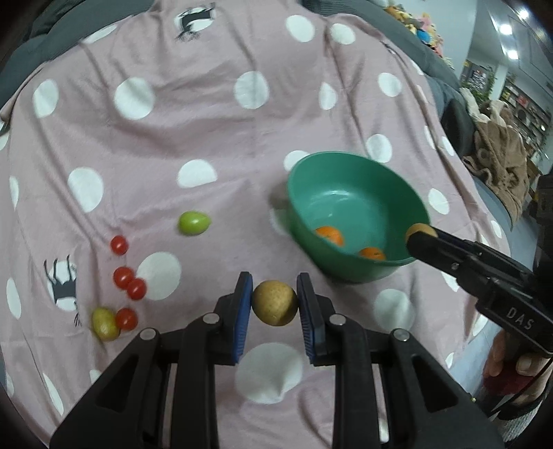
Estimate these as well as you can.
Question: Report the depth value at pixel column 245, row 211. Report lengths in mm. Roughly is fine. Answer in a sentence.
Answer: From the look of it, pixel column 245, row 211 is 294 mm from the camera.

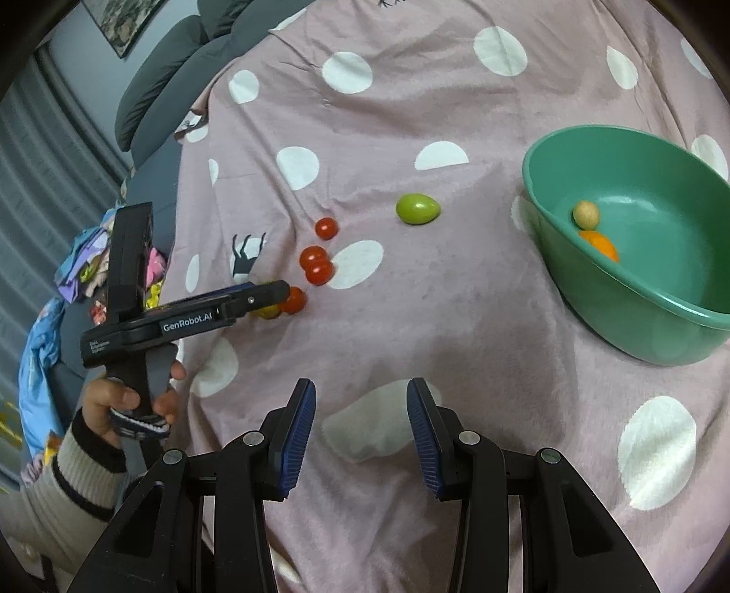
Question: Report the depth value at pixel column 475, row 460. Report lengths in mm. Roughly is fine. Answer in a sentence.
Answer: From the look of it, pixel column 475, row 460 is 65 mm from the camera.

